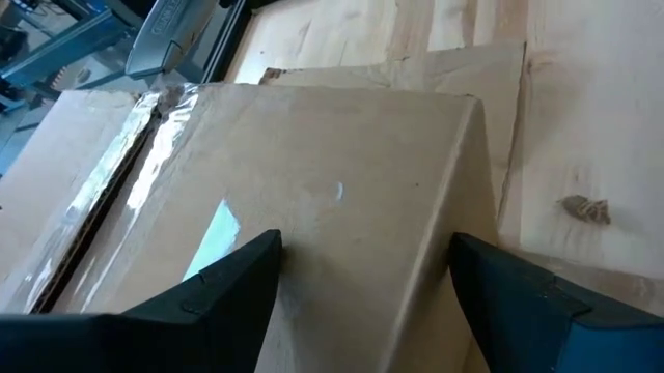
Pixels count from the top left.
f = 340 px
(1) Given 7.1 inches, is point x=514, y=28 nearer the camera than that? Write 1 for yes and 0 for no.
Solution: 0
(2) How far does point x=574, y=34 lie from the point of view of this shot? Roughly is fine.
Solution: 11 inches
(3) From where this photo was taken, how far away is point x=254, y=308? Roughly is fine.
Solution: 3 inches
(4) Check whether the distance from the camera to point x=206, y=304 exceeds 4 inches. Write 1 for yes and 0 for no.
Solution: 0
